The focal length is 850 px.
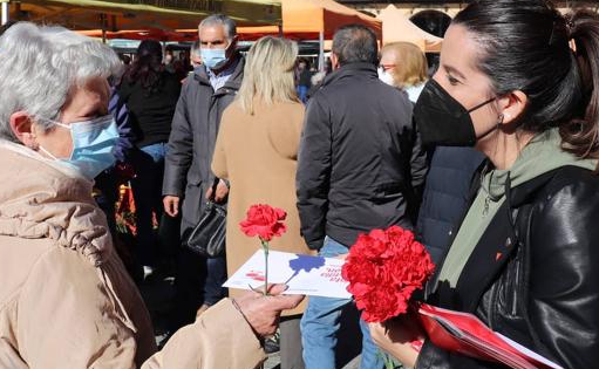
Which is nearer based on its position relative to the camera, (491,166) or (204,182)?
(491,166)

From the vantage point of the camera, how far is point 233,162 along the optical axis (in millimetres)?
4506

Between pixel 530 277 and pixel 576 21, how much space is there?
59cm

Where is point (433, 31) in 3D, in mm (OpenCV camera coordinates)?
(5724, -6581, 36543)

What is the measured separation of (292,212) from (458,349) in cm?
277

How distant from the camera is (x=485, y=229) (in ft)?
6.11

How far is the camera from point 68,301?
5.45ft

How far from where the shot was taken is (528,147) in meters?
1.83

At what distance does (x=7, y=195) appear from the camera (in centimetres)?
177

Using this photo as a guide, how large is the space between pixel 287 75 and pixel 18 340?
2.90 metres

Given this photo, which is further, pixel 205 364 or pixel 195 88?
pixel 195 88

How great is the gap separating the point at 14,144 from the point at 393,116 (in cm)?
243

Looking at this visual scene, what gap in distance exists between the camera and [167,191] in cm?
549

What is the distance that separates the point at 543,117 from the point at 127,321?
982 millimetres

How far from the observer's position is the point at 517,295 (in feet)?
5.59

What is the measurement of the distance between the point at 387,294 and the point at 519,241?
12.3 inches

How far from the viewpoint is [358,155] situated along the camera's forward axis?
402cm

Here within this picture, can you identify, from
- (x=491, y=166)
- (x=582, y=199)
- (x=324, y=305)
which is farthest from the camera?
(x=324, y=305)

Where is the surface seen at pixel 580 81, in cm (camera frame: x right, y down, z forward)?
(60, -22, 181)

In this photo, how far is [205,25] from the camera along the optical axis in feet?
18.2

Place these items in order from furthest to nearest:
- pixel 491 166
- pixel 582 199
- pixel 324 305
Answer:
pixel 324 305
pixel 491 166
pixel 582 199

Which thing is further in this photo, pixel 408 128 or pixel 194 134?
pixel 194 134

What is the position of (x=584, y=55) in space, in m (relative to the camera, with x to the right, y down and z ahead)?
(0.61, -0.27, 1.82)
